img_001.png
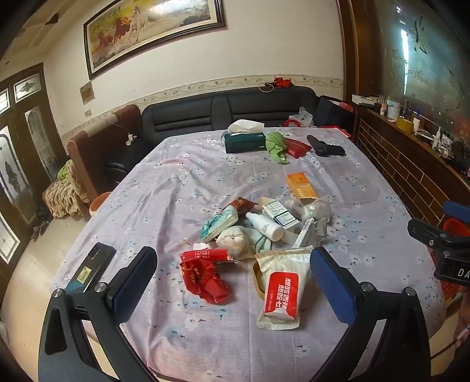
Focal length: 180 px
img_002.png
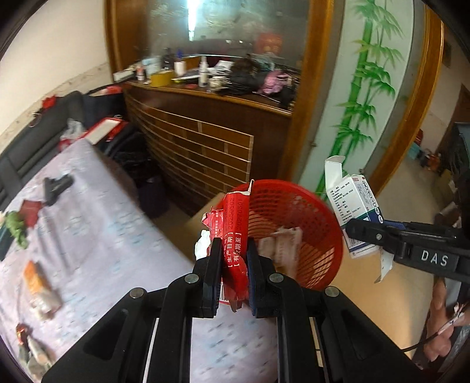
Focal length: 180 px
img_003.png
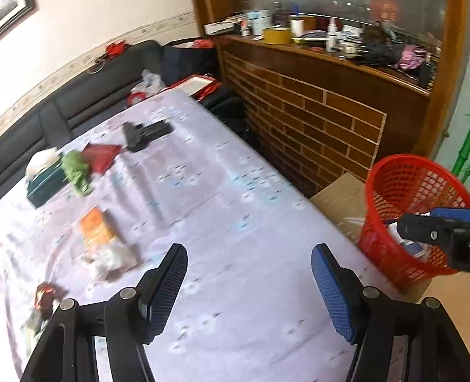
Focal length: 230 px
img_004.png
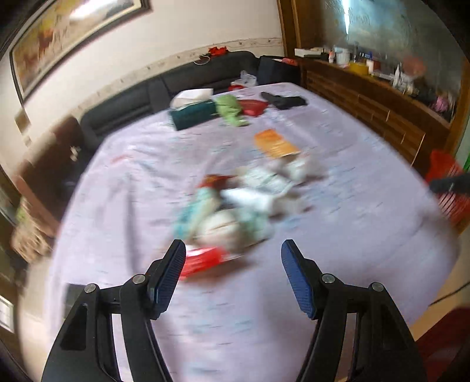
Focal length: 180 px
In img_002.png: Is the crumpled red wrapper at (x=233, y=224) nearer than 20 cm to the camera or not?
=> yep
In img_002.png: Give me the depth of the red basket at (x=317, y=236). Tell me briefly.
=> 30.2 cm.
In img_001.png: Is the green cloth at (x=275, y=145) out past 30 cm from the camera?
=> yep
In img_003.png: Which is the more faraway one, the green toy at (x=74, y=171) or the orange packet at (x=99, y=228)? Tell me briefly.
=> The green toy, I'd say.
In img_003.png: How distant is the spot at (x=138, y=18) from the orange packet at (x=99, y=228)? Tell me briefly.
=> 163.2 cm or so.
